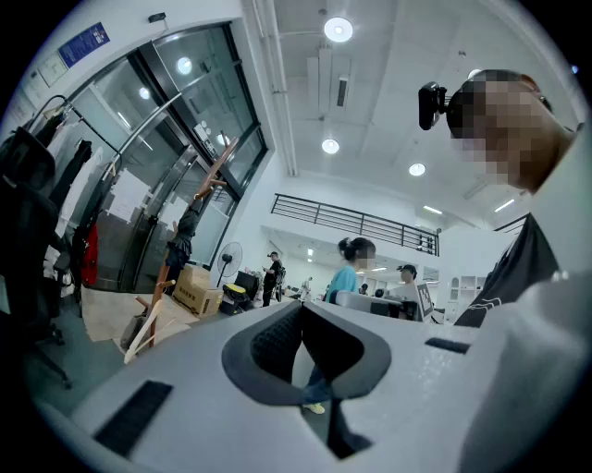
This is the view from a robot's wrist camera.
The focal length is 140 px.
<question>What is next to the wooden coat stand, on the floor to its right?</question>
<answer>Cardboard boxes</answer>
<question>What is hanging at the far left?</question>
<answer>Clothes are hanging on a rack there.</answer>
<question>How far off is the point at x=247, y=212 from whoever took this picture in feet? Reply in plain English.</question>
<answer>Maybe 10.9 feet.</answer>
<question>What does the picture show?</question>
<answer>A fisheye view of a bright, high-ceilinged white room with several people, clothes on a rack, boxes and a fan, seen past a pale gripper-like device.</answer>
